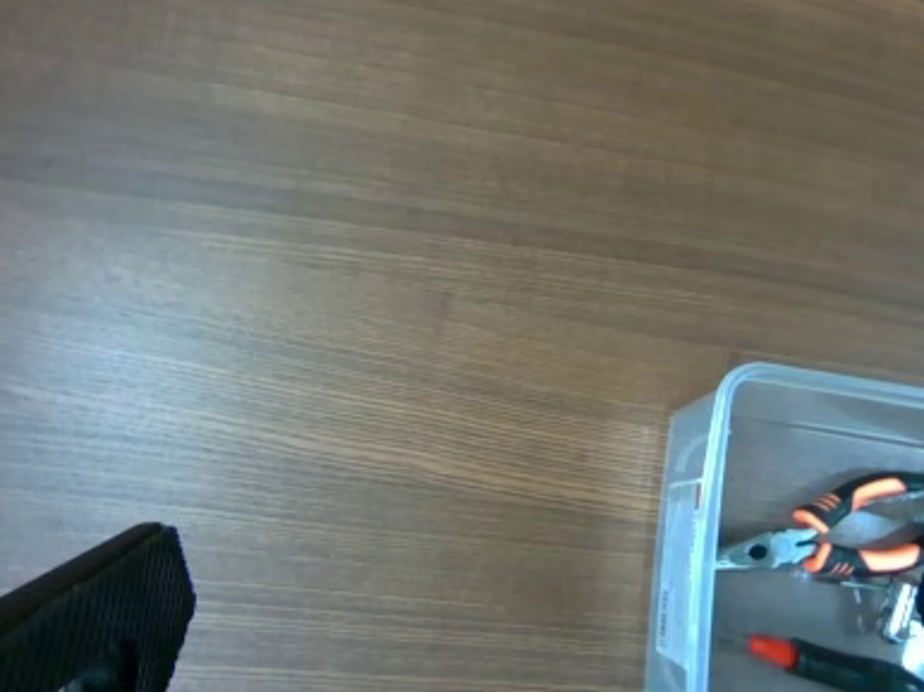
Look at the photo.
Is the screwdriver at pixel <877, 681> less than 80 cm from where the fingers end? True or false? True
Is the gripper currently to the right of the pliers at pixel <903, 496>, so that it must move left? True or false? False
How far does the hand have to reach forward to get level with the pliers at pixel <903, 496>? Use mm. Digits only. 268
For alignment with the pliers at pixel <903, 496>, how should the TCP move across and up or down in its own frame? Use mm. right: 190; down: 224
